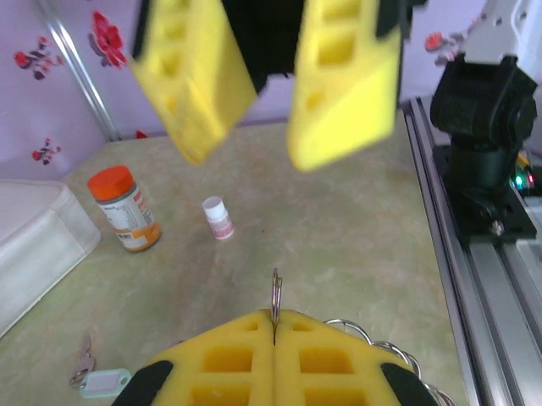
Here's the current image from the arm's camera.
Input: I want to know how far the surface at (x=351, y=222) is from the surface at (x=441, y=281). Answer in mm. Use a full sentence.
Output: The surface at (x=351, y=222) and the surface at (x=441, y=281) sit about 126 mm from each other.
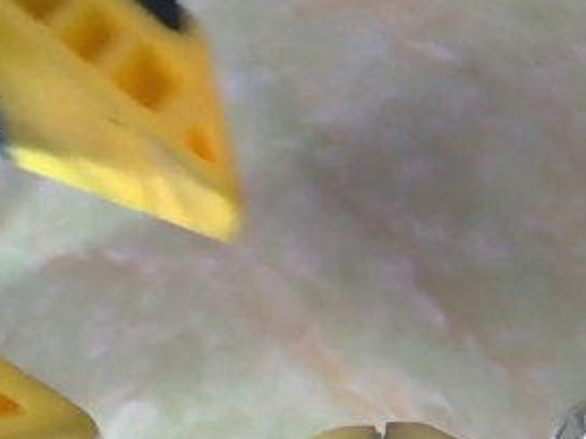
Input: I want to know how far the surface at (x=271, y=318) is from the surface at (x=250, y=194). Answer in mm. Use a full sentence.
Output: The surface at (x=271, y=318) and the surface at (x=250, y=194) sit about 63 mm from each other.
